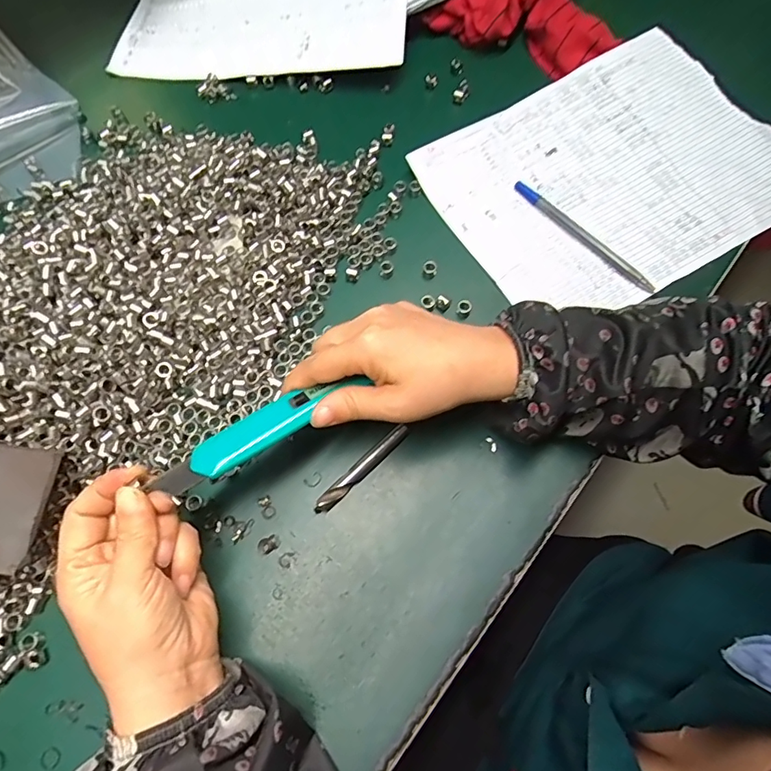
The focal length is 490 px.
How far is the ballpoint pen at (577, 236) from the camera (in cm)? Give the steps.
Edges: (515, 183), (654, 292)
True span parallel to the image plane ≈ 13.9 cm
Span in pixels = sqrt((654 - 515)^2 + (292 - 183)^2) = 177 px
Distance = focal length * true span / span in pixels = 490 * 13.9 / 177 = 38.5 cm
